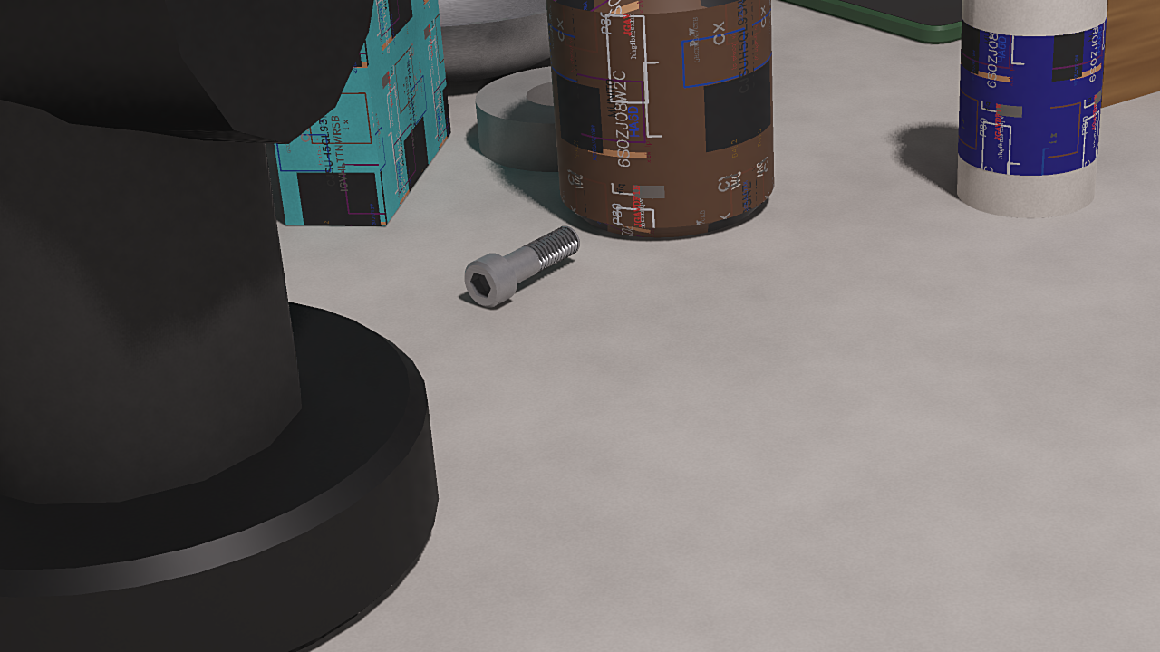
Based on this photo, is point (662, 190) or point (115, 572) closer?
point (115, 572)

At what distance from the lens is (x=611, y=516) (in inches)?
17.43

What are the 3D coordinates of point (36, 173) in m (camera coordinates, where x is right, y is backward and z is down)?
(-0.110, -0.362, -0.031)

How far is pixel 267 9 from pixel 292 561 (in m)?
0.117

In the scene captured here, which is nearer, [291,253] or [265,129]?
[265,129]

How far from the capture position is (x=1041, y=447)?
1.508 feet

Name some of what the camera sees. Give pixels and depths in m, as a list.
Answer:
- bolt (517, 266): 0.561 m

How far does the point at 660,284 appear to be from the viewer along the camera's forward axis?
56.6cm

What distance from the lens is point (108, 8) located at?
325 mm

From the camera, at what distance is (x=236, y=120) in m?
0.350

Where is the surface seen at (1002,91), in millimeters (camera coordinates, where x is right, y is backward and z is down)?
(137, -581, -76)

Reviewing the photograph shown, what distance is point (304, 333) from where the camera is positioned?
1.534 feet

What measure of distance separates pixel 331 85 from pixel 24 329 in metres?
0.083

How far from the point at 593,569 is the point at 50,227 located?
14.6 centimetres

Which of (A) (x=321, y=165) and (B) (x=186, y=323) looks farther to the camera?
(A) (x=321, y=165)

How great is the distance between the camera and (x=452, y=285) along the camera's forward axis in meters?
0.576

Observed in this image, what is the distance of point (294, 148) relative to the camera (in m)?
0.617

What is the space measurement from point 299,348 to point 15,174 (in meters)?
0.112
